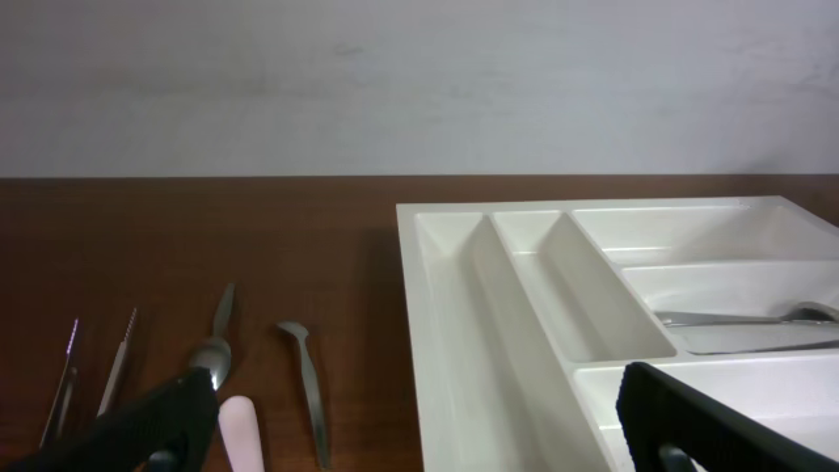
1. In this picture, the spoon at pixel <808, 312> is left of the gripper or right?
right
2. please estimate depth for the spoon at pixel <808, 312>
Use centimetres. Number only.
37.3
